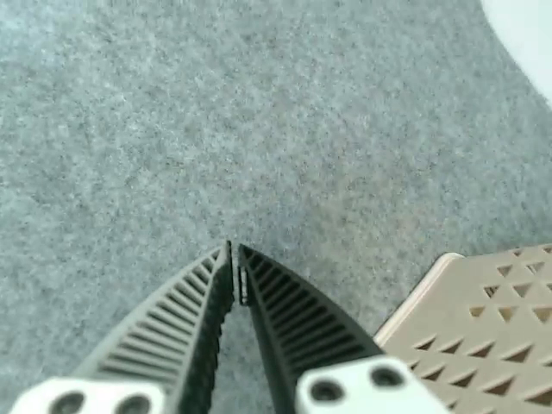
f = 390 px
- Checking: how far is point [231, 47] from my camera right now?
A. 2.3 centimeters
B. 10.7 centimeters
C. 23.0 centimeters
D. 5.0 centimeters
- C
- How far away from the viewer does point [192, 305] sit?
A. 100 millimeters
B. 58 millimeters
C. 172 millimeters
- A
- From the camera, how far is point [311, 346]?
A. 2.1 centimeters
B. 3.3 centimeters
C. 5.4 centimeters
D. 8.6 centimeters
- D
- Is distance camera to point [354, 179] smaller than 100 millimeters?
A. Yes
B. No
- B
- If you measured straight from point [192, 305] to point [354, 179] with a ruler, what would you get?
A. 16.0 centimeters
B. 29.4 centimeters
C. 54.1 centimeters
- A
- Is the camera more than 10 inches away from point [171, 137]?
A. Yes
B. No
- B
